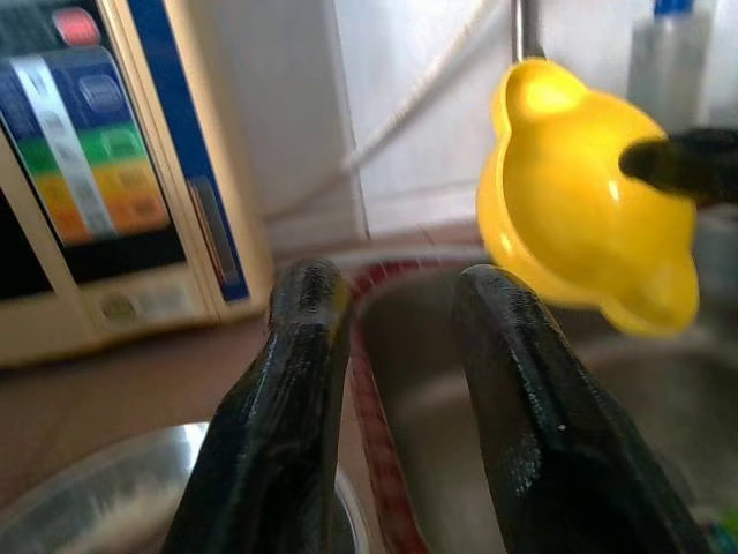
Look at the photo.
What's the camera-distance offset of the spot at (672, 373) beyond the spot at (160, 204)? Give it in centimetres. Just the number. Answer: 18.5
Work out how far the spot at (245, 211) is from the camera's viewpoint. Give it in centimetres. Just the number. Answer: 31.4
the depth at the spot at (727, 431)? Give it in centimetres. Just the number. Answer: 41.5
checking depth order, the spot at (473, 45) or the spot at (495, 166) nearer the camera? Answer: spot at (495, 166)
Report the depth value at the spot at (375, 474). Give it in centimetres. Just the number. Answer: 21.9
